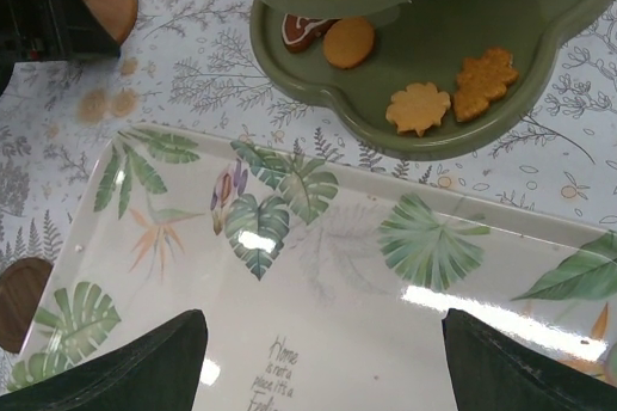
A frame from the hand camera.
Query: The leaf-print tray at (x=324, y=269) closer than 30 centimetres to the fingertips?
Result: Yes
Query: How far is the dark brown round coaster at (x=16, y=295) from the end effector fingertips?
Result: 41.3 centimetres
